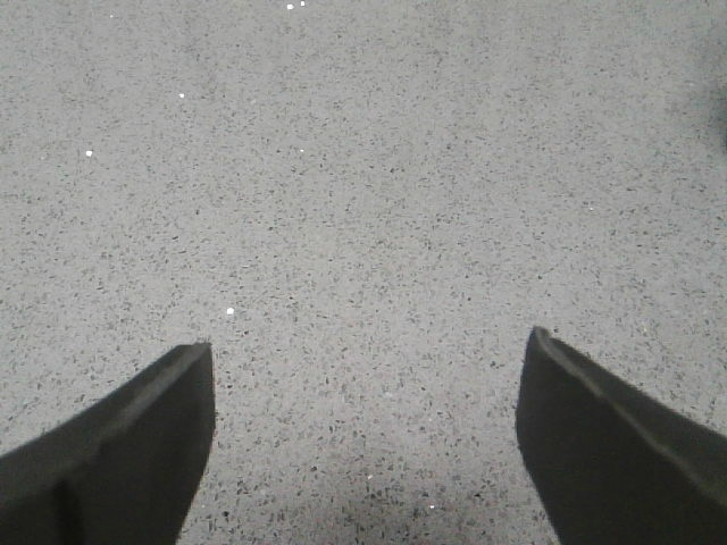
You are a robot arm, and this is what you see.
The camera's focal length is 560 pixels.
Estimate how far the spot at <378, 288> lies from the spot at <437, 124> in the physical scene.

~14.1 centimeters

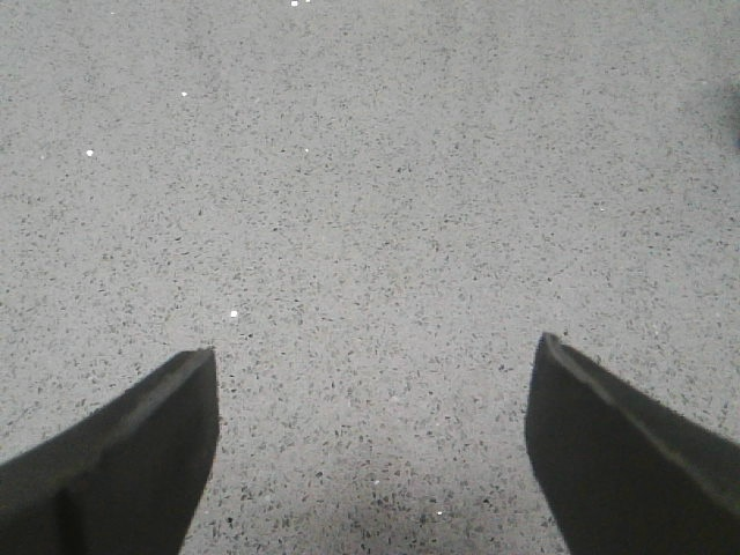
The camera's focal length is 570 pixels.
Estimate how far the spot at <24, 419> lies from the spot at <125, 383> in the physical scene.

~4.7 centimeters

